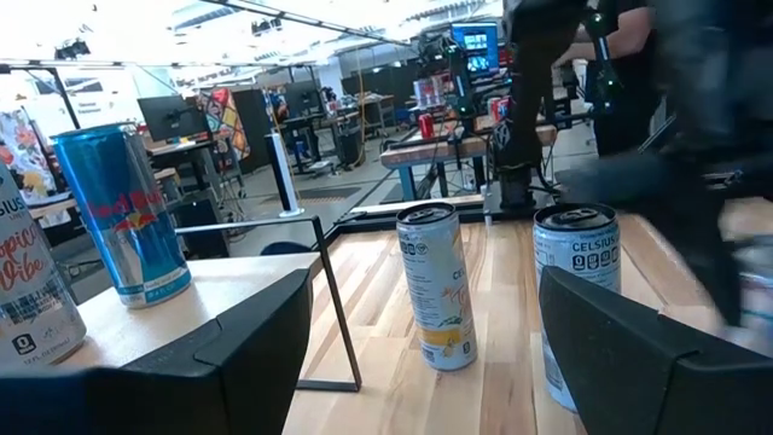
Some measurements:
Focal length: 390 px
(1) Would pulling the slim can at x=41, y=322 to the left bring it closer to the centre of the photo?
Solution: no
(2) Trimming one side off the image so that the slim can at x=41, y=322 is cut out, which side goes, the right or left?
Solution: left
